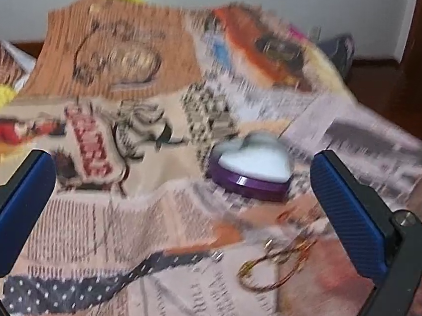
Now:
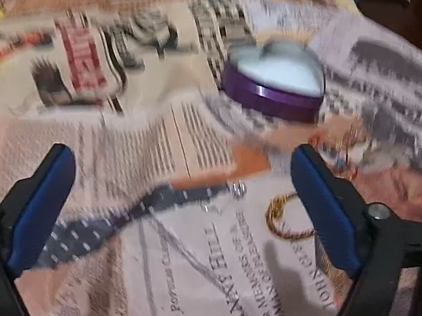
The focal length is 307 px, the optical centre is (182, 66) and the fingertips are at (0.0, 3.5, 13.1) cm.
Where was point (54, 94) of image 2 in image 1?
[69, 179]
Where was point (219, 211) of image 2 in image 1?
[202, 271]
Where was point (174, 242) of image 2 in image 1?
[167, 293]
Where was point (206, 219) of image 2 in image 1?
[192, 277]
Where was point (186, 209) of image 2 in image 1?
[176, 269]
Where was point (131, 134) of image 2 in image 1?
[134, 213]
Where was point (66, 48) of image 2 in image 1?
[76, 137]
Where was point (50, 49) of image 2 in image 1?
[63, 138]
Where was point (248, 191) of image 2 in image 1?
[225, 257]
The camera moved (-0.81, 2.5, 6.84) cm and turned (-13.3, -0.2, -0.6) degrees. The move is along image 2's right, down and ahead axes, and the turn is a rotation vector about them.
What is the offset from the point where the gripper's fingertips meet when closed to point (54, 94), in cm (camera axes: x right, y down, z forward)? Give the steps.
Same point in image 1: (69, 179)
Lens distortion: too large to triangulate
Depth by eye: about 27.8 cm
Right of the camera: about -12.4 cm
Down from the camera: about 2.7 cm
Offset = (right, down, depth) - fingertips = (-12.4, 2.7, 27.8) - (0.0, 3.5, 13.1) = (-12.4, -0.8, 14.7) cm
Is that point where the fingertips would close? no
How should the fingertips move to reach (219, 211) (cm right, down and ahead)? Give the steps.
Same point in image 1: (202, 271)
Lens distortion: too large to triangulate
Depth by eye: about 18.1 cm
Right of the camera: about 2.4 cm
Down from the camera: about 9.3 cm
Offset = (right, down, depth) - fingertips = (2.4, 9.3, 18.1) - (0.0, 3.5, 13.1) = (2.4, 5.8, 5.0) cm
Is that point where the fingertips would close? no
